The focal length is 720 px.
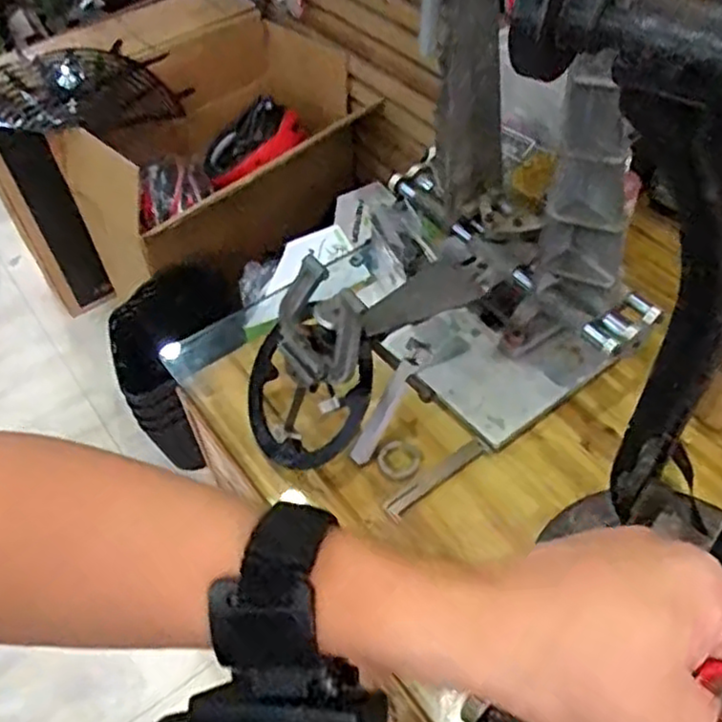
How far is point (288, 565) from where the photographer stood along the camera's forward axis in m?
0.236

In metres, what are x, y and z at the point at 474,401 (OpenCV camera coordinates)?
(0.128, 0.046, 0.811)

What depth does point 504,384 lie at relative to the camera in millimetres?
822

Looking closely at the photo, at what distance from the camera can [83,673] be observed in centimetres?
141.5

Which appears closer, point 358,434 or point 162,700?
point 358,434

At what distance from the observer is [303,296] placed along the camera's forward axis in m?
0.723

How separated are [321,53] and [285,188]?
0.475 meters

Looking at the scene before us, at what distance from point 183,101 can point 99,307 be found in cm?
65.7

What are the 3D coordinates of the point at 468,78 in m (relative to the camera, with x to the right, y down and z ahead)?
(0.115, -0.301, 0.764)

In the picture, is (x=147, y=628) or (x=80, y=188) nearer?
(x=147, y=628)

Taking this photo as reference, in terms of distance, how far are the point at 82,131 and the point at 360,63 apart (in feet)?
2.408

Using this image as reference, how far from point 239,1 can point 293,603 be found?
2.150 metres

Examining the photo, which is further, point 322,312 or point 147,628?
point 322,312

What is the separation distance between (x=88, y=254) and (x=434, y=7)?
1.617 metres

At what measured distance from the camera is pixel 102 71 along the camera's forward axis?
1798 mm

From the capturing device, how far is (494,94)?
788 millimetres

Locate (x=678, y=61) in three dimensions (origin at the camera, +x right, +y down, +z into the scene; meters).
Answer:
(0.134, -0.126, 0.302)

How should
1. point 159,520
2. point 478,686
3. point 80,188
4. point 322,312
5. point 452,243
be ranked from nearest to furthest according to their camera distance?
point 478,686 < point 159,520 < point 322,312 < point 452,243 < point 80,188

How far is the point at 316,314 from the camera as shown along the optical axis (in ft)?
2.383

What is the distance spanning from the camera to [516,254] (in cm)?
82.7

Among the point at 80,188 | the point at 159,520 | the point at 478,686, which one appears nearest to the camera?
the point at 478,686

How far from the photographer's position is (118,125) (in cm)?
187.8

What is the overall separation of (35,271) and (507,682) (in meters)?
2.446
